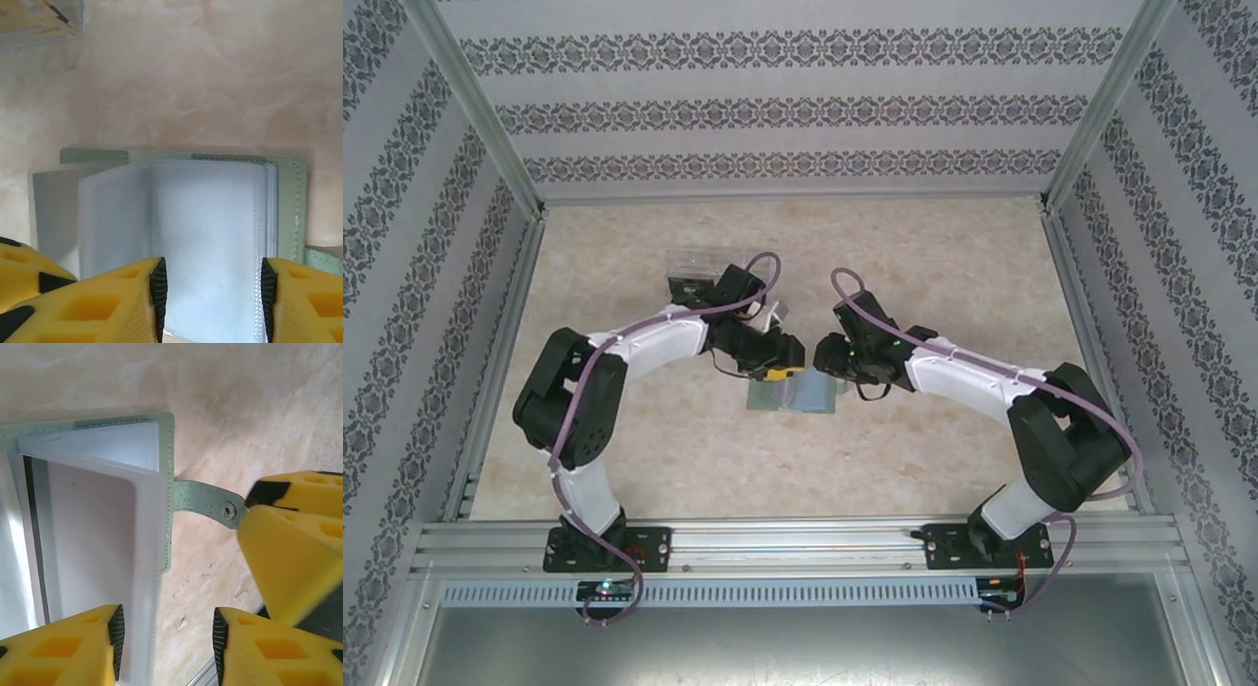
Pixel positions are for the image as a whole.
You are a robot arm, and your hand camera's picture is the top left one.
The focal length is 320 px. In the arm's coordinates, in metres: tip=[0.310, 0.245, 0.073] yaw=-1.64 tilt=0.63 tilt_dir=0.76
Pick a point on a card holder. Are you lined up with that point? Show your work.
Card holder: pixel (291, 199)
Where the gripper would land, going straight down: (271, 227)
Gap right in the picture ≈ 0.008 m
Gap up in the picture ≈ 0.014 m
Picture right, in the arm's axes = (cos(yaw), sin(yaw)) = (cos(-1.64), sin(-1.64)) = (-0.069, -0.998)
Picture up, in the arm's axes = (-sin(yaw), cos(yaw)) = (0.998, -0.069)
Move = gap right × picture right + gap up × picture up = 0.008 × (-0.069, -0.998) + 0.014 × (0.998, -0.069) = (0.013, -0.009) m
Target = tip + move = (0.310, 0.245) + (0.013, -0.009) = (0.323, 0.236) m
Distance to move = √(0.013² + (-0.009)²) = 0.016 m
Lined up (within 0.02 m)? 0.016 < 0.02, so yes
